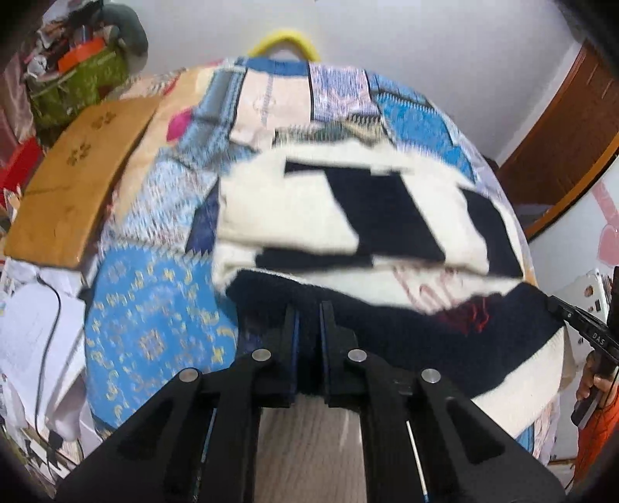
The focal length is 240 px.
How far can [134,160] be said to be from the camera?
1.044 ft

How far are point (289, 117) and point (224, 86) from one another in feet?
0.585

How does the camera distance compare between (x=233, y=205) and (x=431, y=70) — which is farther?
(x=431, y=70)

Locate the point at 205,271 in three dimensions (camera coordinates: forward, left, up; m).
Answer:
(0.233, 0.109, -0.022)

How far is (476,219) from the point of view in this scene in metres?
0.269

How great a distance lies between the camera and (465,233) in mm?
249

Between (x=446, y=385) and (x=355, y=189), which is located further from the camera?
(x=355, y=189)

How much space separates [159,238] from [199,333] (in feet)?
0.389

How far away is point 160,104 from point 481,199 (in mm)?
706

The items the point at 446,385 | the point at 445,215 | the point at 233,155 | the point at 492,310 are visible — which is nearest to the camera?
the point at 446,385

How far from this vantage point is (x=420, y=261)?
0.218 metres

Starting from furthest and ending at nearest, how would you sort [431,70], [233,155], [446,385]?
[431,70] > [233,155] > [446,385]

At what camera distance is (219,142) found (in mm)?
374

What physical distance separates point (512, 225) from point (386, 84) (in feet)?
1.713

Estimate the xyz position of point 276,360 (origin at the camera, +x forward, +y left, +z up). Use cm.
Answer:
(8.0, 1.2, -4.0)

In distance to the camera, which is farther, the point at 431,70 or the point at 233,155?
the point at 431,70

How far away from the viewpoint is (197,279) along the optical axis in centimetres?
23.0

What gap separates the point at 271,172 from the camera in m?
0.253

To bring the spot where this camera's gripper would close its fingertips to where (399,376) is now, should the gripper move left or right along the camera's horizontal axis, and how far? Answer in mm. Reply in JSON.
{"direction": "right", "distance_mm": 32}

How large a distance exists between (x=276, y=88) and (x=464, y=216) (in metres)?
0.488

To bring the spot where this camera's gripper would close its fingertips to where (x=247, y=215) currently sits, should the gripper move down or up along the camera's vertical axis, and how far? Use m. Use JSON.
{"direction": "up", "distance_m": 0.065}

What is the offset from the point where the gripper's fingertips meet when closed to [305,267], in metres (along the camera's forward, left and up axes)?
(0.073, 0.004, 0.020)

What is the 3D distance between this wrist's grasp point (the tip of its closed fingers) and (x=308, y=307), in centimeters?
1.5

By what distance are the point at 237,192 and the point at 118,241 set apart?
160mm

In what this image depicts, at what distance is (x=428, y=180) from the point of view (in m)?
0.275

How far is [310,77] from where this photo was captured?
511 millimetres

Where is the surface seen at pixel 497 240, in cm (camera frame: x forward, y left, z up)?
(26.8, -27.4, 1.4)
